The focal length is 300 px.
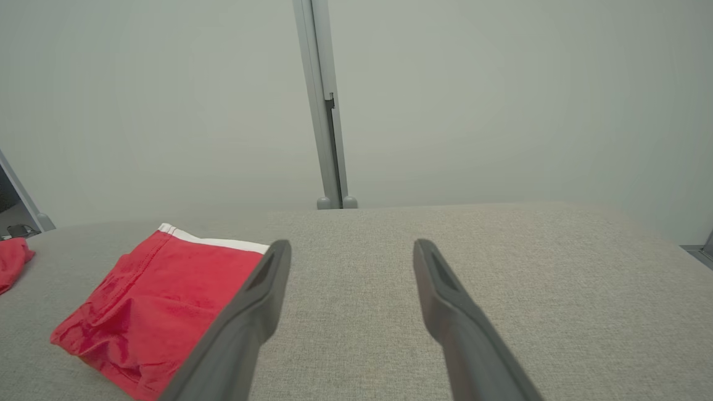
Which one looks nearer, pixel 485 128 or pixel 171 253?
pixel 171 253

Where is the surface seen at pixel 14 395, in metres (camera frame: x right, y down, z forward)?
(-0.295, 0.167, 0.224)

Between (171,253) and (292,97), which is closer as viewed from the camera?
(171,253)

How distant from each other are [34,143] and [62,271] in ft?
2.410

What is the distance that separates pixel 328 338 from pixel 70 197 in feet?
3.606

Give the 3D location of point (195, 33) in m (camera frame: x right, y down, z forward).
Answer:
(-0.358, -0.369, 0.676)

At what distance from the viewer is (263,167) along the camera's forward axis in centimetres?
80.9

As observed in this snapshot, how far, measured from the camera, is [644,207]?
755mm

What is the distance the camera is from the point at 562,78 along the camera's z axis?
0.652 metres

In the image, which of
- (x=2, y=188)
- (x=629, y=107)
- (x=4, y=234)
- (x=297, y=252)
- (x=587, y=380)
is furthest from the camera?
(x=2, y=188)

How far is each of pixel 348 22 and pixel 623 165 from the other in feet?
2.298

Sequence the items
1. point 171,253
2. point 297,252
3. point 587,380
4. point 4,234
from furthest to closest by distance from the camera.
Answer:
point 4,234, point 297,252, point 171,253, point 587,380

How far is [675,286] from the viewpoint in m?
0.286

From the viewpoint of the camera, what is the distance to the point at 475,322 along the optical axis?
72mm

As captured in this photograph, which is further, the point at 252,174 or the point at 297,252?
the point at 252,174

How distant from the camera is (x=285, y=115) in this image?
0.744 metres

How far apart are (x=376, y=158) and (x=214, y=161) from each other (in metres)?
0.434

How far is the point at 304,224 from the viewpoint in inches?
17.75

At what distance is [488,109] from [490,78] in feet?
0.209

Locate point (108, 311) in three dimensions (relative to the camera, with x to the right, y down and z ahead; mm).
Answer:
(-202, 90, 230)

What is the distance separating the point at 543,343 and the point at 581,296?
78mm

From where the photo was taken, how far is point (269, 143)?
2.550 feet

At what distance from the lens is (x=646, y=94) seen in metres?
0.648
